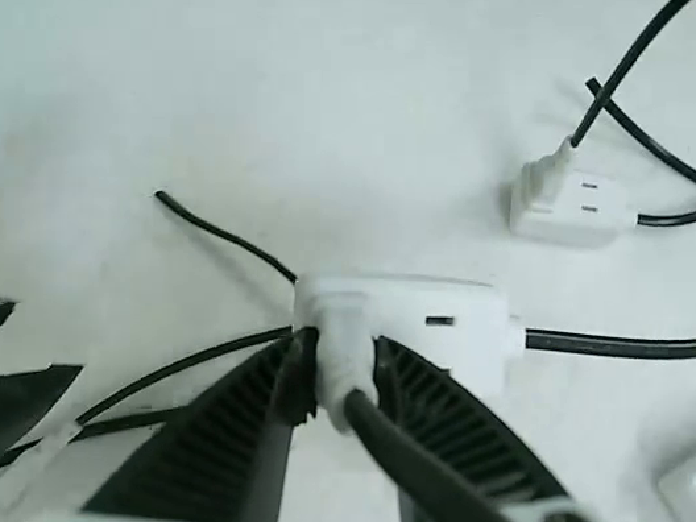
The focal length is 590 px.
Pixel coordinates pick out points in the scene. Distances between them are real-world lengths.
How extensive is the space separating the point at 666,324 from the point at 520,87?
0.14 metres

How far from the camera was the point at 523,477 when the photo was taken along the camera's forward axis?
8.6 centimetres

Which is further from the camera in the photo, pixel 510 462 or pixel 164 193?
pixel 164 193

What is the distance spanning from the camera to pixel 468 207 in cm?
28.3

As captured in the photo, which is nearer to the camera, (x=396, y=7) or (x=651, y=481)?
(x=651, y=481)

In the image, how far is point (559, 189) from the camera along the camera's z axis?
25.9 cm

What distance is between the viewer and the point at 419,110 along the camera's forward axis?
303mm

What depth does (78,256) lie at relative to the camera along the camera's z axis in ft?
0.92

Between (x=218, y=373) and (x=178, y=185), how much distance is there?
95 mm

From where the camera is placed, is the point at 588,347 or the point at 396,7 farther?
the point at 396,7

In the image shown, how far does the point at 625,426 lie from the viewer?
246 millimetres

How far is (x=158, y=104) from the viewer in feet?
1.01

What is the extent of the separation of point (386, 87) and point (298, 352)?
21.5 cm

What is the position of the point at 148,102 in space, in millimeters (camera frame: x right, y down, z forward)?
(-101, -81, 309)

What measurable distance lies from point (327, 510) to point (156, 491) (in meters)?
0.17

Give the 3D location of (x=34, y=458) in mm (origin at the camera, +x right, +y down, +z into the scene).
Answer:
(-126, 79, 246)

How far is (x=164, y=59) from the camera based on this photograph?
31.8 centimetres
